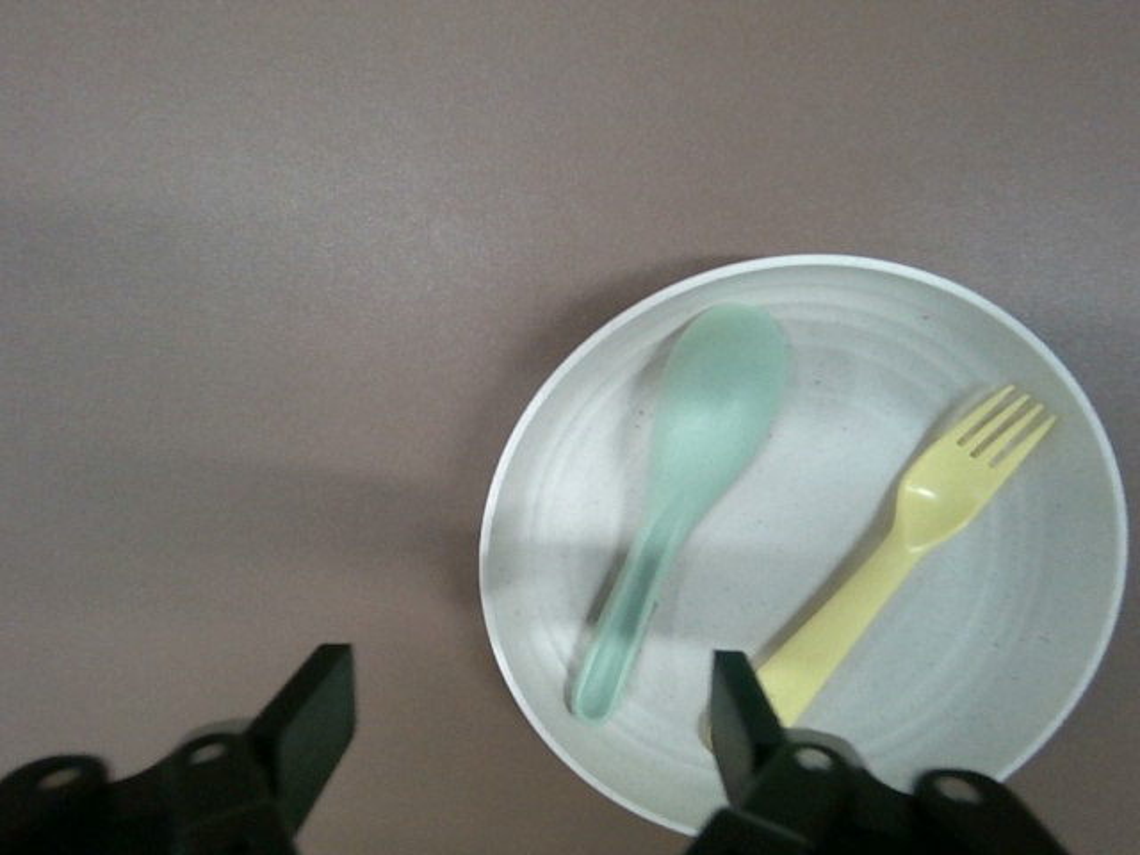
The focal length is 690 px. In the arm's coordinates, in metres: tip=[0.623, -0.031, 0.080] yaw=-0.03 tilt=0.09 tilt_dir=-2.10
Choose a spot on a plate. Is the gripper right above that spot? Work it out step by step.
Plate: pixel (984, 651)
Where the gripper would land: (556, 575)
Offset right in the picture ≈ 0.150 m
Offset up in the picture ≈ -0.029 m
Picture right, in the arm's axes = (cos(yaw), sin(yaw)) = (cos(-0.03), sin(-0.03)) = (1.000, -0.030)
Picture up, in the arm's axes = (-sin(yaw), cos(yaw)) = (0.030, 1.000)
Move = offset right × picture right + offset up × picture up = 0.150 × (1.000, -0.030) + (-0.029) × (0.030, 1.000) = (0.149, -0.034) m
New position = tip + move = (0.623, -0.031) + (0.149, -0.034) = (0.772, -0.065) m
Distance to move = √(0.149² + (-0.034)²) = 0.153 m
Lined up (within 0.02 m)? 0.153 ≥ 0.02, so no
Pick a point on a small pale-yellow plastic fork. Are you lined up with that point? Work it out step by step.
Small pale-yellow plastic fork: pixel (948, 485)
Where the gripper would land: (556, 575)
Offset right in the picture ≈ 0.129 m
Offset up in the picture ≈ 0.033 m
Picture right, in the arm's axes = (cos(yaw), sin(yaw)) = (cos(-0.03), sin(-0.03)) = (1.000, -0.030)
Picture up, in the arm's axes = (-sin(yaw), cos(yaw)) = (0.030, 1.000)
Move = offset right × picture right + offset up × picture up = 0.129 × (1.000, -0.030) + 0.033 × (0.030, 1.000) = (0.130, 0.029) m
New position = tip + move = (0.623, -0.031) + (0.130, 0.029) = (0.753, -0.002) m
Distance to move = √(0.130² + 0.029²) = 0.133 m
Lined up (within 0.02 m)? 0.133 ≥ 0.02, so no
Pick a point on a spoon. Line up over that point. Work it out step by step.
Spoon: pixel (725, 366)
Where the gripper would land: (556, 575)
Offset right in the picture ≈ 0.055 m
Offset up in the picture ≈ 0.074 m
Picture right, in the arm's axes = (cos(yaw), sin(yaw)) = (cos(-0.03), sin(-0.03)) = (1.000, -0.030)
Picture up, in the arm's axes = (-sin(yaw), cos(yaw)) = (0.030, 1.000)
Move = offset right × picture right + offset up × picture up = 0.055 × (1.000, -0.030) + 0.074 × (0.030, 1.000) = (0.057, 0.072) m
New position = tip + move = (0.623, -0.031) + (0.057, 0.072) = (0.680, 0.041) m
Distance to move = √(0.057² + 0.072²) = 0.092 m
Lined up already (within 0.02 m)? 0.092 ≥ 0.02, so no
